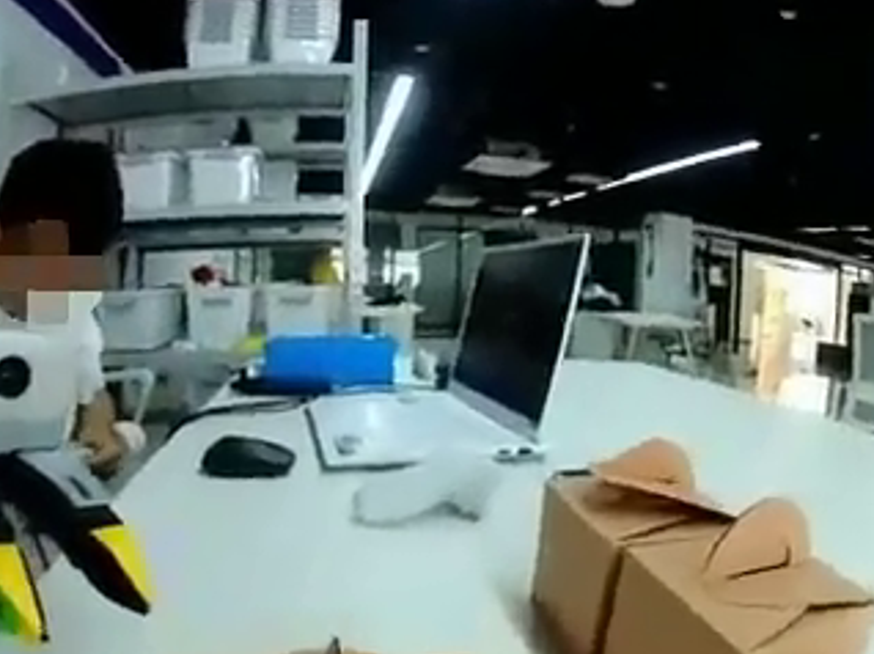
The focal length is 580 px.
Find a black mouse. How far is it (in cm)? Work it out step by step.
Location: (237, 457)
Edges: (204, 456), (292, 456)
Apparent size = 292 - 204 = 88 px
Real size ≈ 9.5 cm
Depth = focal length · real size / apparent size = 580 · 9.5 / 88 = 62.6 cm
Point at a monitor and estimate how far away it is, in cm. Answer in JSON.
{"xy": [529, 284], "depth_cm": 72.5}
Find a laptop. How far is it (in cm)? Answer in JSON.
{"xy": [487, 410], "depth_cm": 78.8}
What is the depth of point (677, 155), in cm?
432.7
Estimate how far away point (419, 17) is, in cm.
296.1
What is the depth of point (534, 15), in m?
2.725
